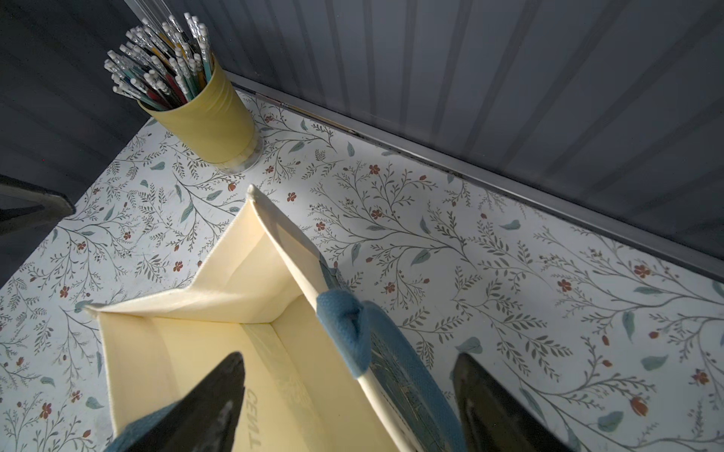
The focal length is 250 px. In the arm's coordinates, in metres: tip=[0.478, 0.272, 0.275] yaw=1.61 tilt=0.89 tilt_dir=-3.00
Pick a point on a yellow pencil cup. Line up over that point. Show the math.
Yellow pencil cup: pixel (203, 114)
Going straight down, the gripper lands at: (376, 350)
Offset right in the picture: about -0.210 m
Offset up in the picture: about 0.262 m
Picture right, in the arm's axes = (cos(yaw), sin(yaw)) = (cos(1.61), sin(1.61)) = (-0.039, 0.999)
Picture up, in the arm's axes = (-sin(yaw), cos(yaw)) = (-0.999, -0.039)
Move = offset right * picture right + offset up * picture up = -0.210 * (-0.039, 0.999) + 0.262 * (-0.999, -0.039) = (-0.254, -0.220) m
Goal = tip + move = (0.478, 0.272) + (-0.254, -0.220) = (0.224, 0.052) m
Distance to move = sqrt((-0.254)^2 + (-0.220)^2) = 0.336 m
Already lined up (within 0.02 m)? 0.336 >= 0.02, so no
